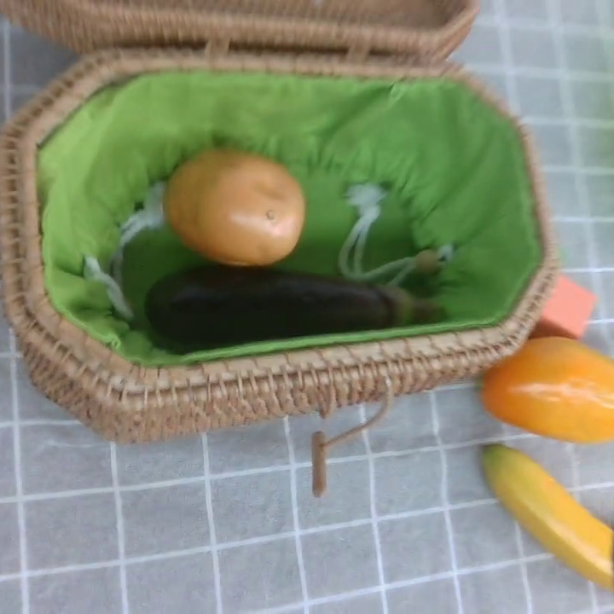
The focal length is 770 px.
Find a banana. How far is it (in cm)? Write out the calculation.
Location: (548, 512)
Edges: (533, 536), (570, 495)
Apparent span = √((570 - 533)² + (536 - 495)²) = 55 px
Physical span ≈ 3.4 cm
Depth = focal length × physical span / apparent span = 770 × 3.4 / 55 = 47.6 cm
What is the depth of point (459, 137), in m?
0.439
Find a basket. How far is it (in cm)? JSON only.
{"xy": [139, 403], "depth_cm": 32.9}
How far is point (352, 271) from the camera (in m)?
0.486
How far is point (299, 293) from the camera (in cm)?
43.1
